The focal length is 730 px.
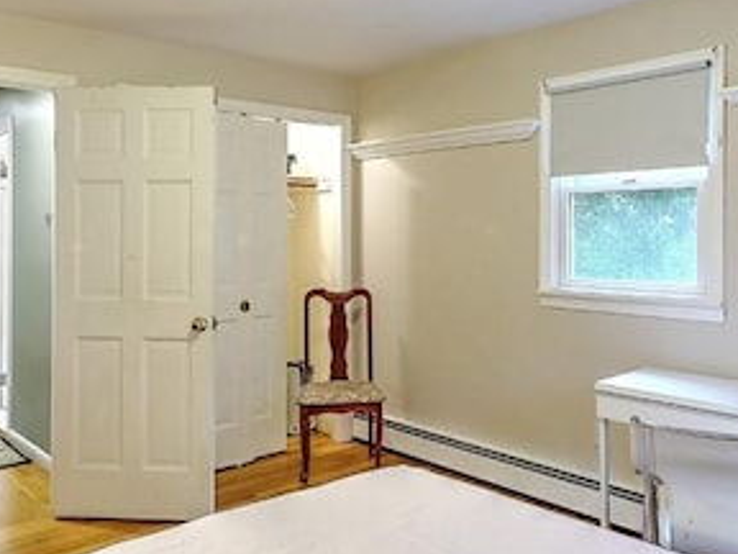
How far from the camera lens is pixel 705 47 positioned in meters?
2.77

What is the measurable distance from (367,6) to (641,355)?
1916 mm

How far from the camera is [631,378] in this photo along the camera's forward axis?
282 centimetres

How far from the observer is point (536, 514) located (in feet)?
5.97

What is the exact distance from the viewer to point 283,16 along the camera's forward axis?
10.8 ft

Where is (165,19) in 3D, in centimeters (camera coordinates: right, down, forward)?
(-93, -119, 333)

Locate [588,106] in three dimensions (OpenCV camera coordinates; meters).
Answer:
(1.00, -0.78, 3.21)

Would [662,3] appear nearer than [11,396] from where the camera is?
Yes

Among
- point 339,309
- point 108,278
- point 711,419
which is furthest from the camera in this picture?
point 339,309

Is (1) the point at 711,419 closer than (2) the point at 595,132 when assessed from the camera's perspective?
Yes

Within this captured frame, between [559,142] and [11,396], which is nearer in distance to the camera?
[559,142]

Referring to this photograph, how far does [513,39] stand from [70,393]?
8.80ft

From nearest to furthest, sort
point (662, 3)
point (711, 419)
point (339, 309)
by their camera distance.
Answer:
1. point (711, 419)
2. point (662, 3)
3. point (339, 309)

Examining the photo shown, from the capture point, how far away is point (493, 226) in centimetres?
369

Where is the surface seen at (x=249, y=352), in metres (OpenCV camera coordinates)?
(-0.69, 0.43, 4.37)

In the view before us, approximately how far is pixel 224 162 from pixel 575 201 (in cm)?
197

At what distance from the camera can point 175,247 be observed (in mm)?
3422

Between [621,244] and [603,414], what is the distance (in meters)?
0.86

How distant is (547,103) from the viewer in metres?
3.38

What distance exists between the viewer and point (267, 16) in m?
3.28

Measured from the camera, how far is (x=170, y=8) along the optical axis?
3185mm

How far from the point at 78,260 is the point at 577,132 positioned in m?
2.36

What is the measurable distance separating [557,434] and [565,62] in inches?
68.4
